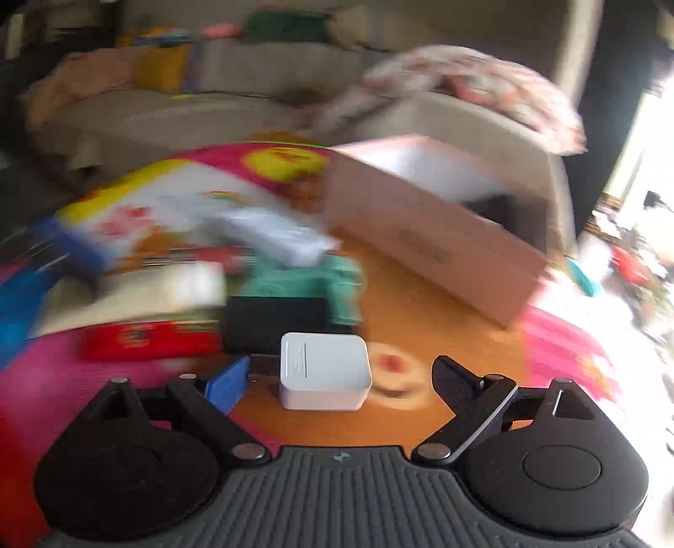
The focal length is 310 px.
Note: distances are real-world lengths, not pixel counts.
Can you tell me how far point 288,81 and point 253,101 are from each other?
0.18 meters

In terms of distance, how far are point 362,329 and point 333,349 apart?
0.07 meters

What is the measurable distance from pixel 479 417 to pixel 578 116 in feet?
3.17

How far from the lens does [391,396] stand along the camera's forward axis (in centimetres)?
16.3

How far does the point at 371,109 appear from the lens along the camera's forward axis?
1.575 feet

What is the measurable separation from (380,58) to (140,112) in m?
0.85

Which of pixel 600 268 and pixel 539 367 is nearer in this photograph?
pixel 539 367

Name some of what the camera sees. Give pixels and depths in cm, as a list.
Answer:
- small white charger block [324,374]: 11.7 cm

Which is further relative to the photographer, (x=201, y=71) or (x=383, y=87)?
(x=201, y=71)

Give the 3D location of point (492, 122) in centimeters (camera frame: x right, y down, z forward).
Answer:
(22.2, -23.8, 37.9)

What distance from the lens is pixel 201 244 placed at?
224mm

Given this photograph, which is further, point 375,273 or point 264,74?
point 264,74

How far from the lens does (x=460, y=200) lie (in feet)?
1.21

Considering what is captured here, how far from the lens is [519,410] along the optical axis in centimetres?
7.6

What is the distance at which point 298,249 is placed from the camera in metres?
0.21

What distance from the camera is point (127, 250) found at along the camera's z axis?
20.0 cm

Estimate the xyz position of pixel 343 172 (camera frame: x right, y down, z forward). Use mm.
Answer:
(2, -93, 249)

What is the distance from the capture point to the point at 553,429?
0.05 metres
